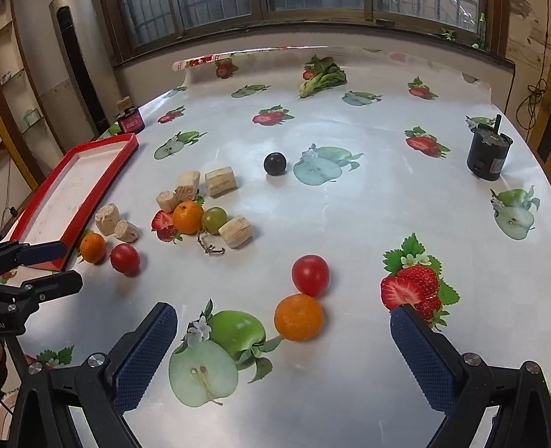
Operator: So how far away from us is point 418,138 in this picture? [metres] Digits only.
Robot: 0.344
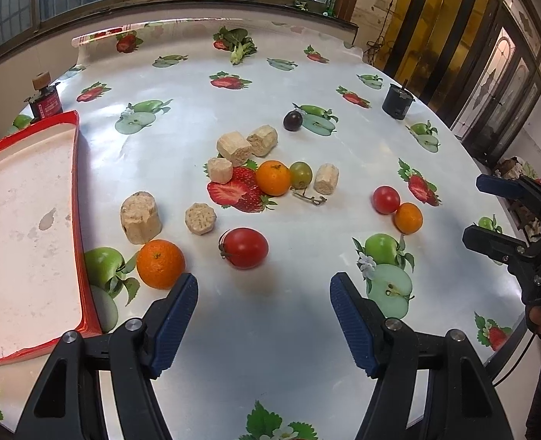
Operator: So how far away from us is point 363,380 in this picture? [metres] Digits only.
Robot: 0.147
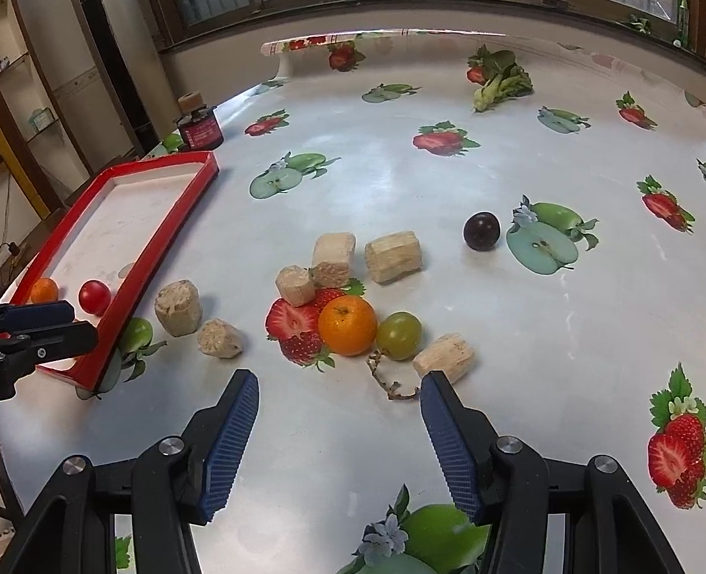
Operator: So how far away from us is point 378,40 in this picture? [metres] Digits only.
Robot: 0.521
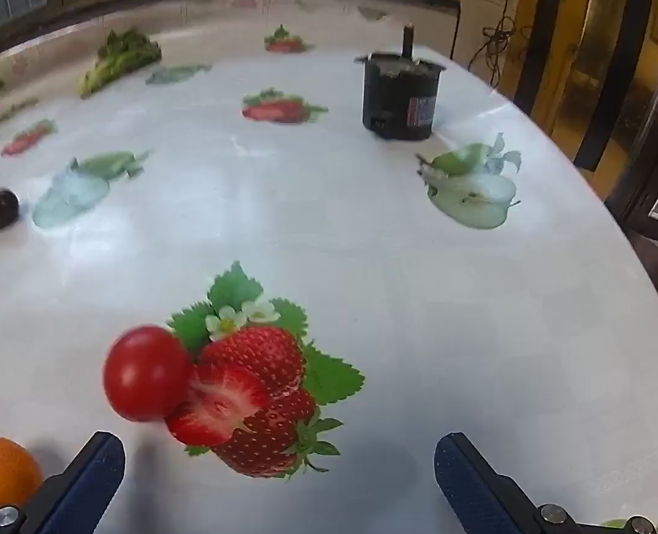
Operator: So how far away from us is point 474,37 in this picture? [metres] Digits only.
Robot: 1.096
